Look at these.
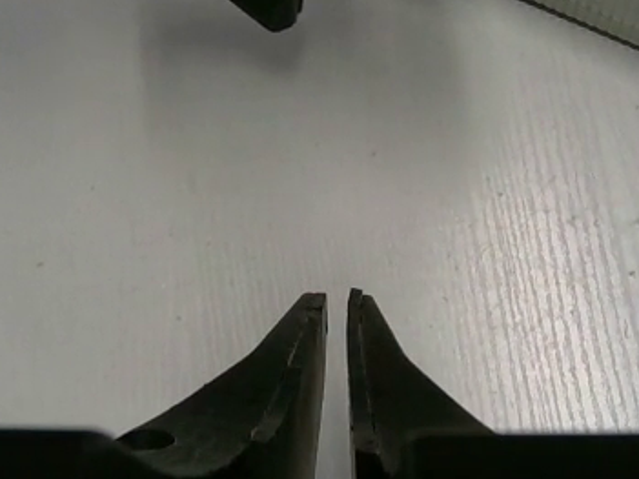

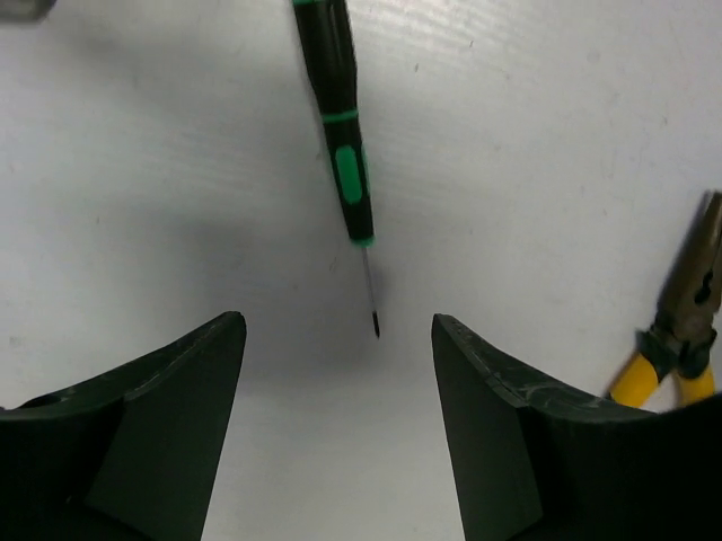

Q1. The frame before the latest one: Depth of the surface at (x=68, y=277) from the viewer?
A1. About 329 mm

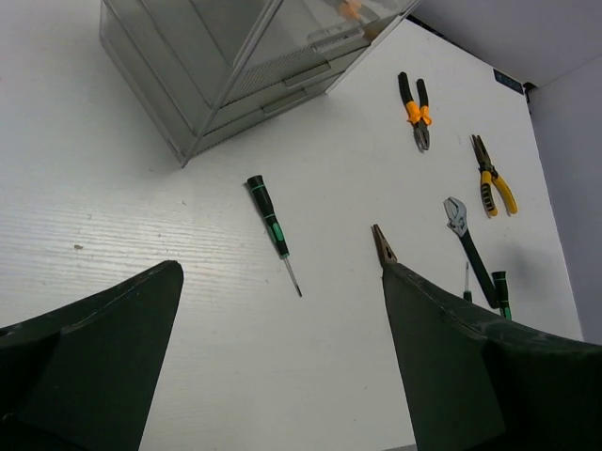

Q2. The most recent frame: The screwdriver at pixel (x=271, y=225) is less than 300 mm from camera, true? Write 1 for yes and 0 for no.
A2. 0

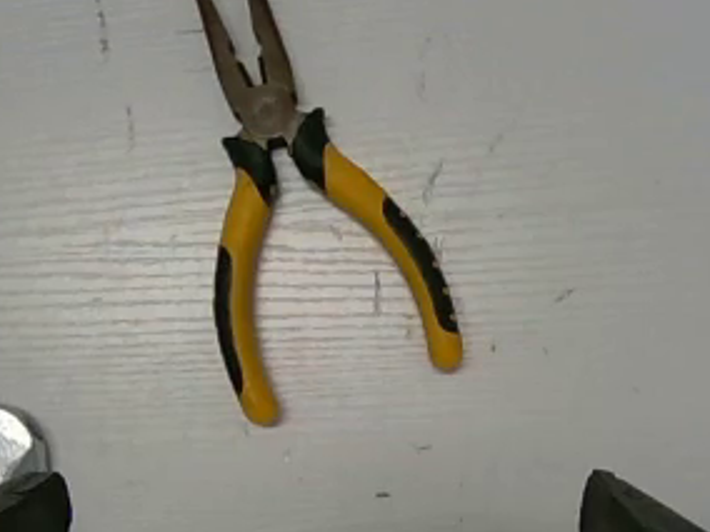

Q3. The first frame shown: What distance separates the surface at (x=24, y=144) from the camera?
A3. About 350 mm

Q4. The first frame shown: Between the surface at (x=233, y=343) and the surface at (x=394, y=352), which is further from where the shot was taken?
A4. The surface at (x=233, y=343)

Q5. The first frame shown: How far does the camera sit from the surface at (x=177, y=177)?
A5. About 330 mm

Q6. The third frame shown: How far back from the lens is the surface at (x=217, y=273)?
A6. About 383 mm

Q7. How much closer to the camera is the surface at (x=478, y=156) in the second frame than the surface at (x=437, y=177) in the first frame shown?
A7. 139 mm

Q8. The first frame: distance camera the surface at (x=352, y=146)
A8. About 317 mm

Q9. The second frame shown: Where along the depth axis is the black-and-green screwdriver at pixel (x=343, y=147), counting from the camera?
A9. About 151 mm

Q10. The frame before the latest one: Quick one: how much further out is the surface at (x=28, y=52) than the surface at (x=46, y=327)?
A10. About 268 mm

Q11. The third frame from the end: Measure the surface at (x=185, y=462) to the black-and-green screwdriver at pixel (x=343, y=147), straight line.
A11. About 106 mm

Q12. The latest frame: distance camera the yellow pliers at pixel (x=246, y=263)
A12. About 328 mm

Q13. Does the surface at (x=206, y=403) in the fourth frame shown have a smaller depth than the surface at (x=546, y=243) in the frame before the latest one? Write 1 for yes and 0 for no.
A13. 1

